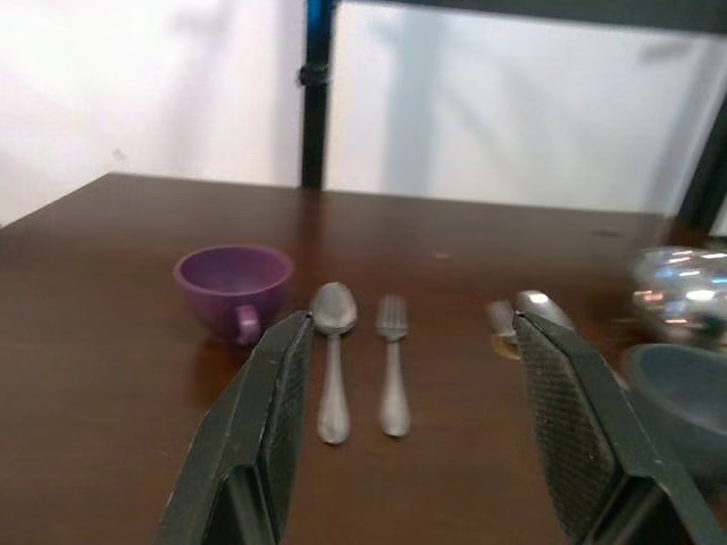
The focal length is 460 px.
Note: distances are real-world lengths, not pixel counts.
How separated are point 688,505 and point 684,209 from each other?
110.0 cm

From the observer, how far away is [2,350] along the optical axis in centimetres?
34.9

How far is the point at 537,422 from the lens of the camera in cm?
9.6

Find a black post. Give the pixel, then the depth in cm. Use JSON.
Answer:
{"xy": [317, 91], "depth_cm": 80.7}

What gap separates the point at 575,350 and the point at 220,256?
0.355m

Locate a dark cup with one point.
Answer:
(682,393)

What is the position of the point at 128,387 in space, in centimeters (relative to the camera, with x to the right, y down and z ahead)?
(-16.5, 8.5, 32.3)

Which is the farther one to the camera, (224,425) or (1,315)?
(1,315)

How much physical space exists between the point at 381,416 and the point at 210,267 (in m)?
0.192

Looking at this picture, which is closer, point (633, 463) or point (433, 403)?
point (633, 463)

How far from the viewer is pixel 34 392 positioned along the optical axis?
1.024 feet

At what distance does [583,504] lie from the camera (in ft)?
0.242

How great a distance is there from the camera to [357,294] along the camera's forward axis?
1.518 feet

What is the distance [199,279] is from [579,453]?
13.80 inches

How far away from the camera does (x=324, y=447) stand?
11.30 inches

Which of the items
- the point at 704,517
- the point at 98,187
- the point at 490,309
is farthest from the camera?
the point at 98,187

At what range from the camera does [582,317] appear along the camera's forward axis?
45.2 cm

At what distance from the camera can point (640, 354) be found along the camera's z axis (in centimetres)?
31.9

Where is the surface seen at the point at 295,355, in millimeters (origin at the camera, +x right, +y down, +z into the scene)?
(-13, 17, 89)
